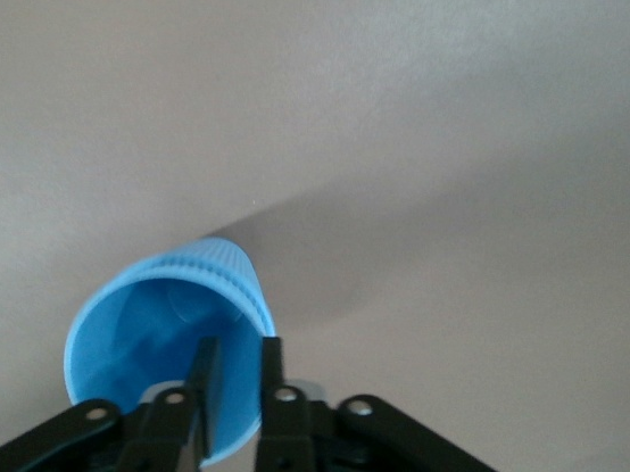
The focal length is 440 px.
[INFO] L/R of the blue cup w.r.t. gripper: Left.
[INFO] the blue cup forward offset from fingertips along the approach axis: 2.3 in.
